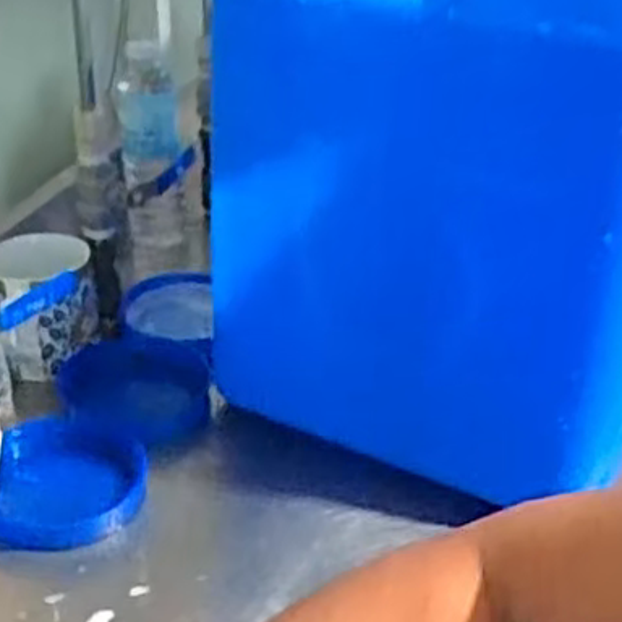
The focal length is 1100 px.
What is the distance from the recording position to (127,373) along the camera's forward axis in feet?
2.837

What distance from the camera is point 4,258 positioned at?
912 mm

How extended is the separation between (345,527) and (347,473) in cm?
5.2

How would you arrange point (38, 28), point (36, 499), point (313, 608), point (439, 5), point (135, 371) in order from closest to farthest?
point (313, 608), point (439, 5), point (36, 499), point (135, 371), point (38, 28)

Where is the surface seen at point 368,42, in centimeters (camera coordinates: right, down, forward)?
(3.3, -15.5, 64.4)

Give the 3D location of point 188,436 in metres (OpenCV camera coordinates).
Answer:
(-0.094, 0.096, 0.836)

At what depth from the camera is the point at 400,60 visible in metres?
0.633

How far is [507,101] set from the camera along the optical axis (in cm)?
63.6

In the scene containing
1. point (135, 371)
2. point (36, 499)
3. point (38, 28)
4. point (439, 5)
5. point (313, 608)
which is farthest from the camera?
point (38, 28)

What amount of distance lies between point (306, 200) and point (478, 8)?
162 mm

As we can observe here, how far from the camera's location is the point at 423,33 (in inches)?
24.93

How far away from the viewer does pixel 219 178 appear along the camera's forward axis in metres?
0.738

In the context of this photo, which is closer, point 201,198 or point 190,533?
point 190,533

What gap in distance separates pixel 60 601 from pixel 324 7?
407 millimetres

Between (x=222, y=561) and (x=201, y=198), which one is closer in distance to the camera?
(x=222, y=561)

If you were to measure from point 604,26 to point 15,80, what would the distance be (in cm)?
70.3

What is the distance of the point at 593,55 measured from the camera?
24.41 inches

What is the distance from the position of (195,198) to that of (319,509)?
480 mm

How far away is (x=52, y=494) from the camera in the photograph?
2.604 ft

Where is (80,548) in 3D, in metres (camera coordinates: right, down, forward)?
(-0.157, 0.161, 0.738)

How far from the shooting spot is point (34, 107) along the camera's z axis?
118.3 cm

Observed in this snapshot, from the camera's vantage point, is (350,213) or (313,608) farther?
(350,213)

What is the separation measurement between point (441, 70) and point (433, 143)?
46 millimetres
